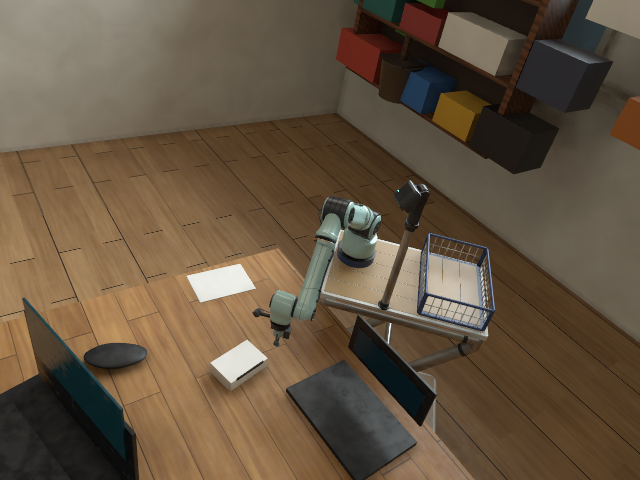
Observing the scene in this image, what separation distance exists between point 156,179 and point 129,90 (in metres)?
0.868

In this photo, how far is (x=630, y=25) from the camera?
8.976 ft

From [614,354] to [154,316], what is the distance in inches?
121.26

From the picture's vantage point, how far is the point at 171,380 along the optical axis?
1899 millimetres

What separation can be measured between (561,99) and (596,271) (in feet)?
4.677

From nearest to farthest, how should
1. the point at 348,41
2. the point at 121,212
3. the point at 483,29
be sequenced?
the point at 483,29
the point at 121,212
the point at 348,41

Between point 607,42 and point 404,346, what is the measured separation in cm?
235.5

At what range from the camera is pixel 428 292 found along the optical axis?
2218 millimetres

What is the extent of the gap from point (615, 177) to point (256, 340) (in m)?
2.840

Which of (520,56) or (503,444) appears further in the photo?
(520,56)

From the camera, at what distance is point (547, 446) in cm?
288.8

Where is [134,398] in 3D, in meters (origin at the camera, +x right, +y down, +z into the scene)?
(-0.643, 0.549, 1.816)

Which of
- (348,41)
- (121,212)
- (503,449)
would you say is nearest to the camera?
(503,449)

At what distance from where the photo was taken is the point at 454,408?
298.4cm

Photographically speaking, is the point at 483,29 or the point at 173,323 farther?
the point at 483,29

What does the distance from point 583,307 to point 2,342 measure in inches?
146.62

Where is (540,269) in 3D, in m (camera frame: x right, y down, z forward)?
(1.776, 0.238, 4.221)

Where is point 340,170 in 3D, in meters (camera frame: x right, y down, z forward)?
(0.194, -0.656, 4.949)

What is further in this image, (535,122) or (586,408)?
(535,122)

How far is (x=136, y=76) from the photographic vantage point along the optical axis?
4.472 m

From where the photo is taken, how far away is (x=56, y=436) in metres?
1.645

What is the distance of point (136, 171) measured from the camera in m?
4.346

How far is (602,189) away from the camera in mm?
3681
